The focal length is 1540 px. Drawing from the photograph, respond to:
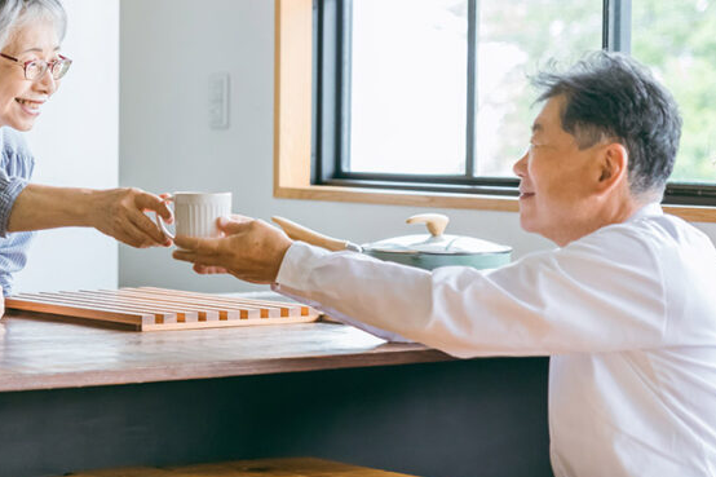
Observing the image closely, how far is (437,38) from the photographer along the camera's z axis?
449 centimetres

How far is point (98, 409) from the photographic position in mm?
2233

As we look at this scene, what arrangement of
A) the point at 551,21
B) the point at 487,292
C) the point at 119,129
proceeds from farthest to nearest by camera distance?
the point at 119,129
the point at 551,21
the point at 487,292

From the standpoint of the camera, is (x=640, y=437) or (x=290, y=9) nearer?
(x=640, y=437)

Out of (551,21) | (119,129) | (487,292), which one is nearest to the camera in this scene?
(487,292)

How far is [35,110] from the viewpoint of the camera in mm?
2843

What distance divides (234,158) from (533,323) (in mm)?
2810

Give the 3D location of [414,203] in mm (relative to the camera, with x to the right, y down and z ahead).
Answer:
(154, -96, 4252)

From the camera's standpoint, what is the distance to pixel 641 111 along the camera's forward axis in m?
2.28

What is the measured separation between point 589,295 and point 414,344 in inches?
17.9

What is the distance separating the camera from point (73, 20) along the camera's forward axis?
4.38 m

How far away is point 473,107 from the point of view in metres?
4.36

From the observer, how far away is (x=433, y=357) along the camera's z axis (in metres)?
2.49

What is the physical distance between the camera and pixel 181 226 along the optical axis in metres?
2.33

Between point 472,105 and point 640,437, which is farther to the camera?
point 472,105

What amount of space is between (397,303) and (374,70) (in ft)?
8.59

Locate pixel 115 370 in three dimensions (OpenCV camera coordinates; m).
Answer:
(-0.33, 0.18, 2.10)

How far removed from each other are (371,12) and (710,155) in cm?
134

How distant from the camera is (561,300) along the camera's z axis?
210 centimetres

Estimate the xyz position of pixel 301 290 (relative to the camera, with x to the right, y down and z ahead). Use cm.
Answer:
(-8, 8, 224)

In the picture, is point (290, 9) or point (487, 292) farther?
point (290, 9)

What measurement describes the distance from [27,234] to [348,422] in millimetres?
873

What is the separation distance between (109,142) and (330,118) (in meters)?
0.71
